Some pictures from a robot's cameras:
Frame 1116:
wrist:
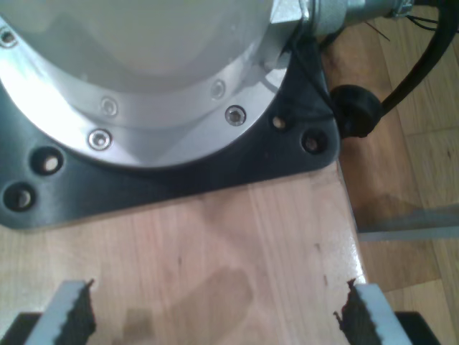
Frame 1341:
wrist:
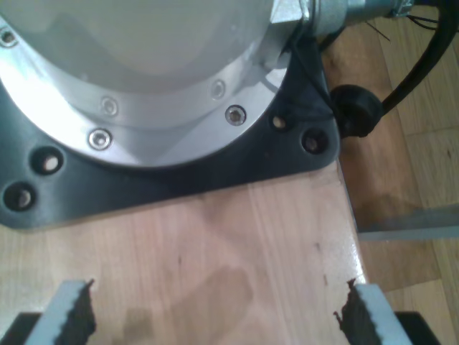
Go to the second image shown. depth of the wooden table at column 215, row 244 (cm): 18.5
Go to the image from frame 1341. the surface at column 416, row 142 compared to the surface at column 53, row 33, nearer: surface at column 53, row 33
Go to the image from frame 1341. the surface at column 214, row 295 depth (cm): 18.3
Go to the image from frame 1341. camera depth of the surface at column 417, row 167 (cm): 101.0
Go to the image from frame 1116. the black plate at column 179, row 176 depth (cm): 18.2
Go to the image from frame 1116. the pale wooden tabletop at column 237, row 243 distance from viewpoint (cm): 18.7
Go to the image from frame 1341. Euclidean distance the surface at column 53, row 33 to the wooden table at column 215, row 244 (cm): 10.8
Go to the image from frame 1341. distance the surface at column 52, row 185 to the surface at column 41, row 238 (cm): 2.2
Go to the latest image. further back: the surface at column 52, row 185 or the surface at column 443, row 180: surface at column 443, row 180
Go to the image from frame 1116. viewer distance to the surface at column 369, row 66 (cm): 102.2
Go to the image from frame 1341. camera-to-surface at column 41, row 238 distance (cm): 17.5
